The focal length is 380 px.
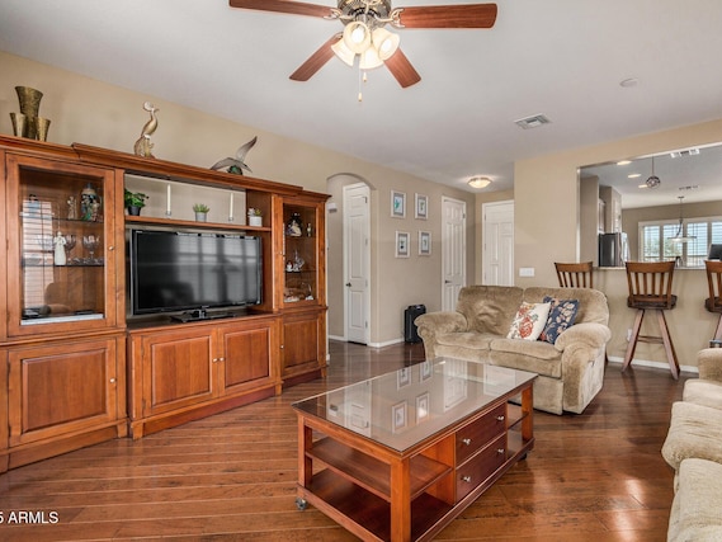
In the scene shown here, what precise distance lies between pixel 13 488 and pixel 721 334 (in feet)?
18.1

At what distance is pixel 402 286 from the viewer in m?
5.75

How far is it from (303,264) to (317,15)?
2.54m

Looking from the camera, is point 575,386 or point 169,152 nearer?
point 575,386

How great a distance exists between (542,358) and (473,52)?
2231 mm

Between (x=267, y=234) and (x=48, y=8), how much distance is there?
2.00 m

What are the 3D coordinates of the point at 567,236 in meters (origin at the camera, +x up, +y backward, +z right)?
(0.42, -4.59, 2.56)

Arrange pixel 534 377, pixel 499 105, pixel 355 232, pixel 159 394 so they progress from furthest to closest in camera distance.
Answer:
pixel 355 232 → pixel 499 105 → pixel 159 394 → pixel 534 377

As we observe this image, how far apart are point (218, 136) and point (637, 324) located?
4.67m

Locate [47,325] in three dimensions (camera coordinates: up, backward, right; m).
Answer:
(-0.33, -2.34, -1.87)

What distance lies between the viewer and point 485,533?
5.26 feet

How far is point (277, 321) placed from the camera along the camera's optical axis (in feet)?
11.4

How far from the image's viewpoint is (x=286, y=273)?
12.5 ft

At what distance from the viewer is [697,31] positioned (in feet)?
7.20

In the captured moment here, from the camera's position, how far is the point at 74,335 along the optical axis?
2398mm

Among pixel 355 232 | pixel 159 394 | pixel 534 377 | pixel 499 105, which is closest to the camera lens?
pixel 534 377

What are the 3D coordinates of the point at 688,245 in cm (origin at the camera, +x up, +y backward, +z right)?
(30, -436, 389)

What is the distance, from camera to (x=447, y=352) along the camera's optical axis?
341 centimetres

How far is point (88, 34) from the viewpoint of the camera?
2357 mm

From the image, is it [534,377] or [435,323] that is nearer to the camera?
[534,377]

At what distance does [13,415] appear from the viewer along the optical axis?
219 centimetres

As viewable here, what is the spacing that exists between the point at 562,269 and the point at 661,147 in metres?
1.60

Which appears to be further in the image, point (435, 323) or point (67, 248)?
point (435, 323)
